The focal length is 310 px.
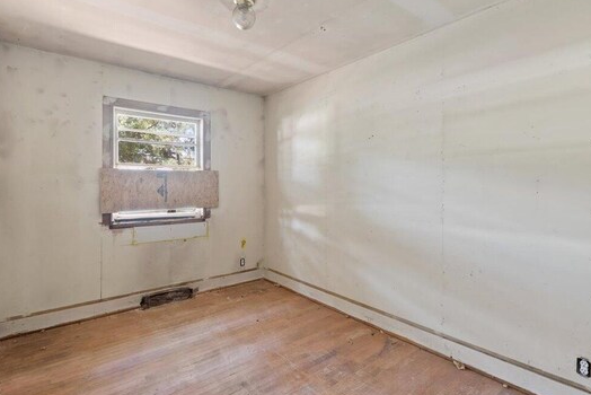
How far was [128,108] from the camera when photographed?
130 inches

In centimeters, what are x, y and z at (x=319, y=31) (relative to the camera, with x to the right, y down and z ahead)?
(20, -135, 245)

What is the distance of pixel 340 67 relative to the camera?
3.22 metres

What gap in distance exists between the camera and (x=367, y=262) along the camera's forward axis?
302 centimetres

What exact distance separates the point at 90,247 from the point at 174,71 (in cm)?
203

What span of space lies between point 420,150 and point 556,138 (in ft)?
2.96

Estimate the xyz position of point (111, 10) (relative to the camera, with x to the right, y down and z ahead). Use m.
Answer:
(-1.31, -1.33, 2.18)

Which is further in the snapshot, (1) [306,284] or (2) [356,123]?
(1) [306,284]

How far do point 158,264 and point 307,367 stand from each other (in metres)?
2.11

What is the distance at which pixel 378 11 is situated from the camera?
7.10 feet

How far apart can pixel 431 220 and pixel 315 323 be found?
149 cm

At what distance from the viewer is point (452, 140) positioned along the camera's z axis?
2372mm

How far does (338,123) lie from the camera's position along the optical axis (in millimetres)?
3286

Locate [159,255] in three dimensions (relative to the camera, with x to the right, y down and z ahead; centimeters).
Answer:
(-154, 66, 355)

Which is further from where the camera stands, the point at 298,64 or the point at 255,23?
the point at 298,64

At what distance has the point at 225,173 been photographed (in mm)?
4042

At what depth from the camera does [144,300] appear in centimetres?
341

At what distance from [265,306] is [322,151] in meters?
1.84

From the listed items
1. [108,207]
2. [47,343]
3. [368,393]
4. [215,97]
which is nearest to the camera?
[368,393]

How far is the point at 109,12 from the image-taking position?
221 centimetres

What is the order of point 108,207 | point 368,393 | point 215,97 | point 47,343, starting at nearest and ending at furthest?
point 368,393 < point 47,343 < point 108,207 < point 215,97

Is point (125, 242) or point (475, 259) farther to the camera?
point (125, 242)

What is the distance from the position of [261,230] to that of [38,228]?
2.44 m
